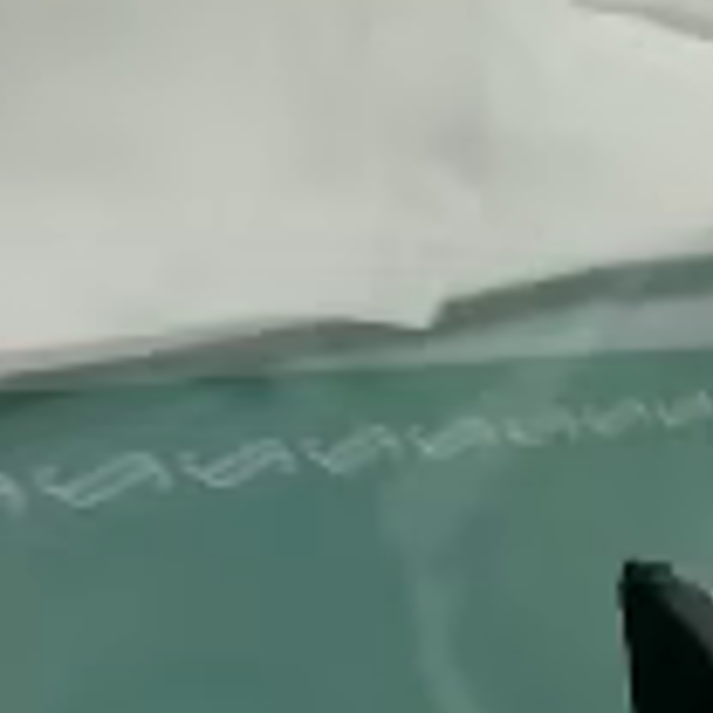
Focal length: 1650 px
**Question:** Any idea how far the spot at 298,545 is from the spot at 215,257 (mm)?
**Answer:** Approx. 73 mm.

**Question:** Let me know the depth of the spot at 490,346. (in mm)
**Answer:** Approx. 389 mm.

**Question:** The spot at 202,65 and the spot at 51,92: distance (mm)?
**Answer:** Approx. 34 mm.

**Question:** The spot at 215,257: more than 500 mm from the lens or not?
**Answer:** No.

